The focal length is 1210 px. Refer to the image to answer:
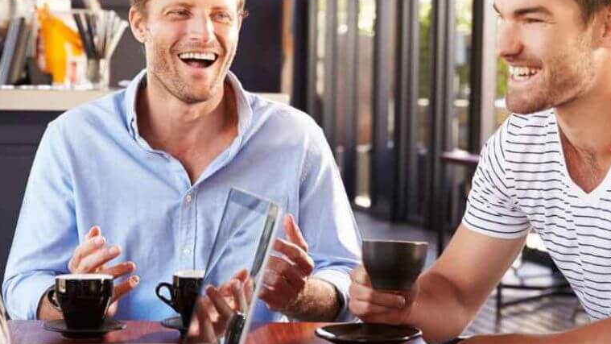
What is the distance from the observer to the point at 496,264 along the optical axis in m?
2.48

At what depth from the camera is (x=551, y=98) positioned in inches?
88.8

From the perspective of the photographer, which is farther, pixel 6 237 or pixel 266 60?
pixel 266 60

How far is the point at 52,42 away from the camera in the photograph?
18.6 feet

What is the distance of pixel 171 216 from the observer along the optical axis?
8.05ft

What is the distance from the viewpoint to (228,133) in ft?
8.54

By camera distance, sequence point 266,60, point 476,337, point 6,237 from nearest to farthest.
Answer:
point 476,337 < point 6,237 < point 266,60

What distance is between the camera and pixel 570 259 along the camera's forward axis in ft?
7.54

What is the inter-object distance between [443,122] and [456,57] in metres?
0.52

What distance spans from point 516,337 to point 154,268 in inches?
29.6

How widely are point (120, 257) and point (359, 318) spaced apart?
601 millimetres

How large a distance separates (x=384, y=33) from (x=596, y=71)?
8.32 metres

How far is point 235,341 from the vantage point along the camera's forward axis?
57.3 inches

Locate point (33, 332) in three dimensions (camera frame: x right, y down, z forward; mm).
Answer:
(-417, 245, 1845)

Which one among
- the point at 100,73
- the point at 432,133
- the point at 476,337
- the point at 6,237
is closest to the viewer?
the point at 476,337

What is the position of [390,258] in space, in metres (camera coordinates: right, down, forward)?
(0.13, 0.13, 1.82)

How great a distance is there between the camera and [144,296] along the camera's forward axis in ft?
7.77

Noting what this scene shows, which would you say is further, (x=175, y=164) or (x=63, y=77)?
(x=63, y=77)

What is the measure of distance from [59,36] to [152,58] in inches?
124

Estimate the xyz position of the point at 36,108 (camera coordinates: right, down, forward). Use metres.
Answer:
(-1.07, -0.25, 4.80)

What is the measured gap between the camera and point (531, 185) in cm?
235

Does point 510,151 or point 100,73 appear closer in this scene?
point 510,151

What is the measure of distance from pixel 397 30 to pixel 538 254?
9.86 feet
